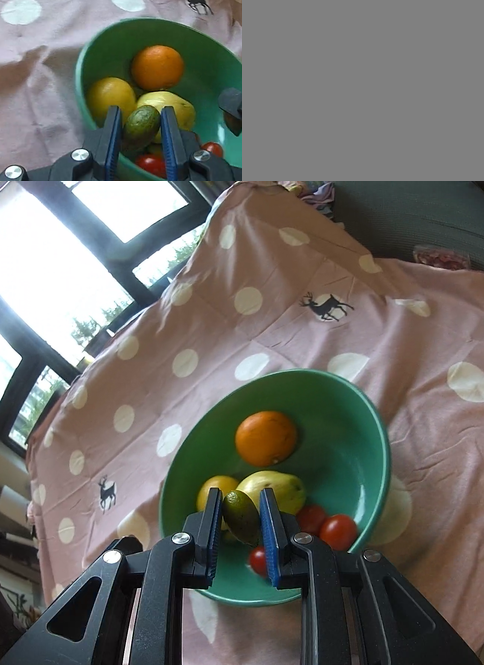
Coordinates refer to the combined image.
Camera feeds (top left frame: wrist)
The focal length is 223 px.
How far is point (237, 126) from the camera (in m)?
0.146
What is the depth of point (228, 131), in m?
0.248
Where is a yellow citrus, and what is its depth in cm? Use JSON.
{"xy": [110, 97], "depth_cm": 20.6}
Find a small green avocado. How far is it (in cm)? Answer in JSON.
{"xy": [141, 128], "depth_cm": 11.7}
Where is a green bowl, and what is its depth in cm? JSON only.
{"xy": [237, 71], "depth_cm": 26.3}
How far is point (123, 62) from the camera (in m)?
0.265
